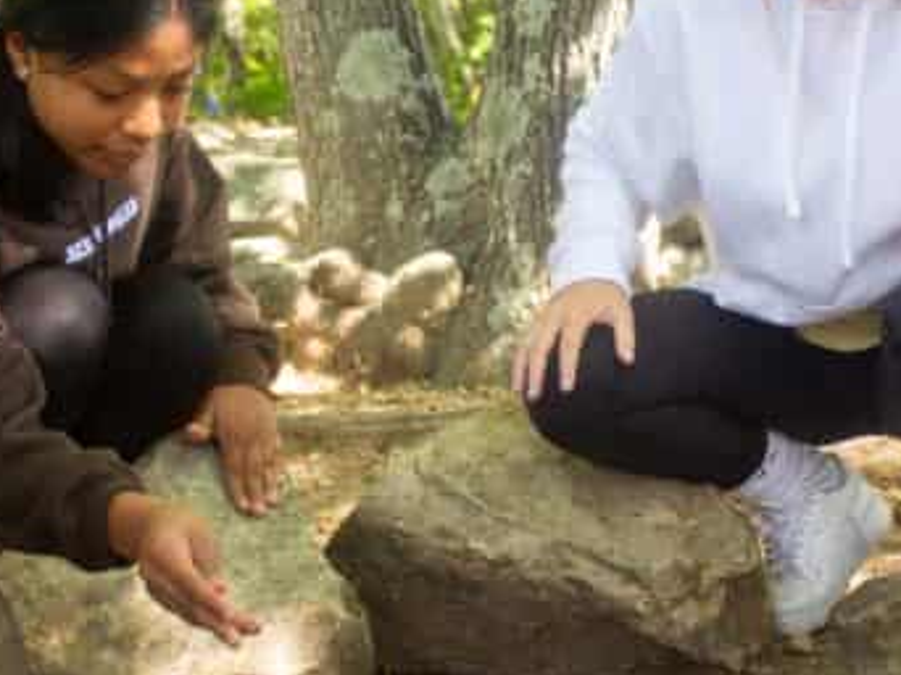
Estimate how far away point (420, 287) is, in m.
5.965
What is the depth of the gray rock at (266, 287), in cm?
618.0
